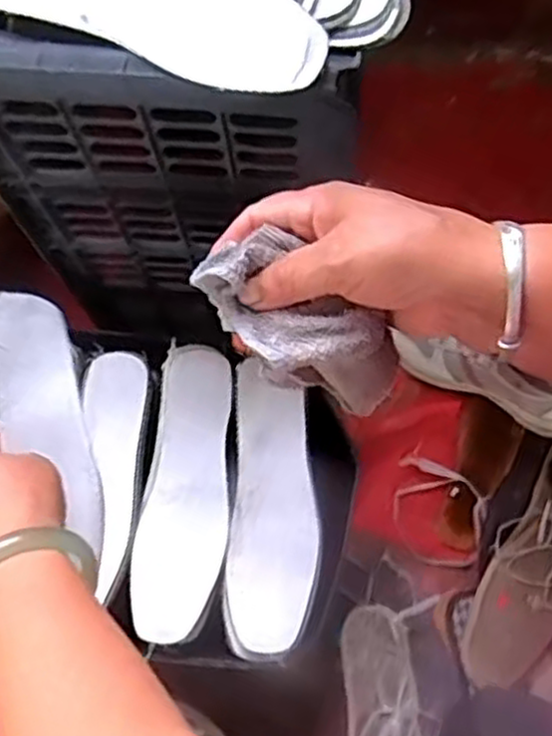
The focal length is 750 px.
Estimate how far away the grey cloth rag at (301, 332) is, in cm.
34.5
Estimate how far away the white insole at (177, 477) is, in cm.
61.2
